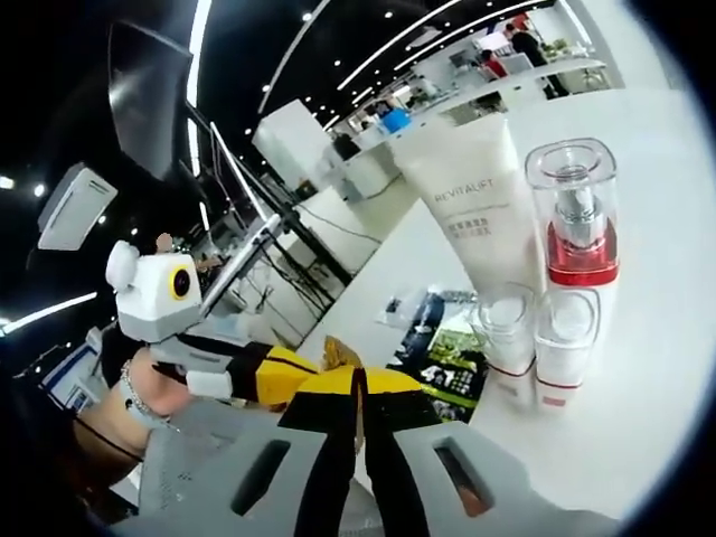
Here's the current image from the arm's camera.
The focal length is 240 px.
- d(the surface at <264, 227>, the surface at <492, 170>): 41.3 centimetres
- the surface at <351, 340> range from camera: 33.2 centimetres
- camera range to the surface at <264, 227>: 41.8 centimetres
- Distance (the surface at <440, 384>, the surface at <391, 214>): 265.5 centimetres
